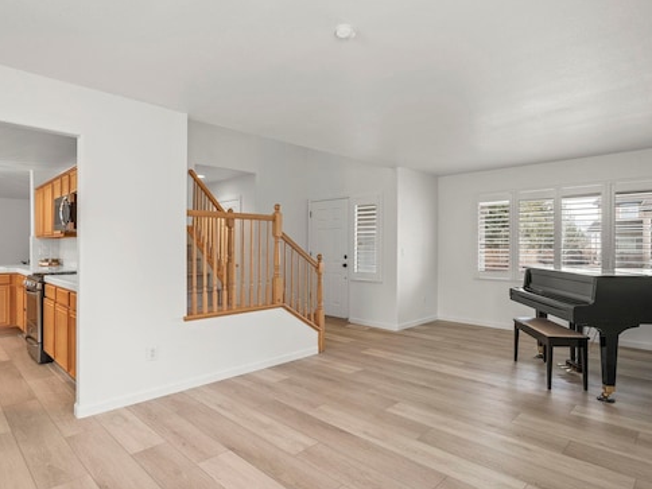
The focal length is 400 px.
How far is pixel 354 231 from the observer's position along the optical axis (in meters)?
6.60

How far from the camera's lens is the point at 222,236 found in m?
4.13

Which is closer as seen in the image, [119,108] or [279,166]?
[119,108]

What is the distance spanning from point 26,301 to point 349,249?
14.4 ft

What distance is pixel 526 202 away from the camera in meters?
5.76

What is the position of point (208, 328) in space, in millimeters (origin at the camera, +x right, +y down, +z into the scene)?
(-1095, 782, 3794)

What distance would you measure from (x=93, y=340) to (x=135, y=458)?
1.09m

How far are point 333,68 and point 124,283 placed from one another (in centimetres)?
231

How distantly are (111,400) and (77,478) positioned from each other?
1.02 m

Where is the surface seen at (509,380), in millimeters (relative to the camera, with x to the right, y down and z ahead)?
(1735, 1280, 3709)

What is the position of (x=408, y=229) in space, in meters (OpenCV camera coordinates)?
(1.29, -0.23, 6.18)

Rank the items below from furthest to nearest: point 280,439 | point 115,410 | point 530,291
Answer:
point 530,291, point 115,410, point 280,439

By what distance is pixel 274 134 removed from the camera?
4312 millimetres

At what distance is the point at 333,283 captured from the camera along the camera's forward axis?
696 cm

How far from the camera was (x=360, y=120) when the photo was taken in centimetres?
386

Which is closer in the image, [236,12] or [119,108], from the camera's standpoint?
[236,12]

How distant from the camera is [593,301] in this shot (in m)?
3.18

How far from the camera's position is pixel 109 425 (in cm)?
290

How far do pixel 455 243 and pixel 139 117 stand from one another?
16.2ft

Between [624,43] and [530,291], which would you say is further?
[530,291]

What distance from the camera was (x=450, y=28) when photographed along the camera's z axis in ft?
7.19

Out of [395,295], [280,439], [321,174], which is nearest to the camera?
[280,439]

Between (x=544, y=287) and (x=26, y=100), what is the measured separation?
4.91 m
